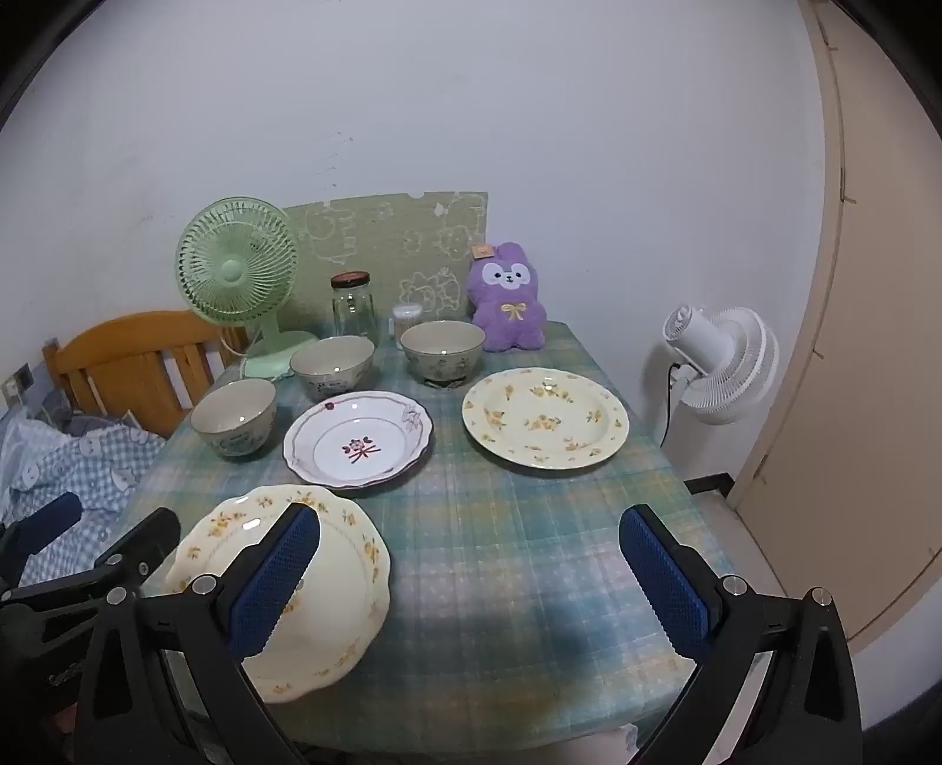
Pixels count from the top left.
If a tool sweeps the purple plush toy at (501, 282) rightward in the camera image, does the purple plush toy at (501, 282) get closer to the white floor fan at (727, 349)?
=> yes
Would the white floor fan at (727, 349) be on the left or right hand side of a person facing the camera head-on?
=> left
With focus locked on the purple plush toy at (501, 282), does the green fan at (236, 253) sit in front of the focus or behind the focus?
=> in front of the focus
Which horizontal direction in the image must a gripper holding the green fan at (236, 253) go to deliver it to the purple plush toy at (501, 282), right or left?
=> right
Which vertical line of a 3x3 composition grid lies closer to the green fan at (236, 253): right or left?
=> left
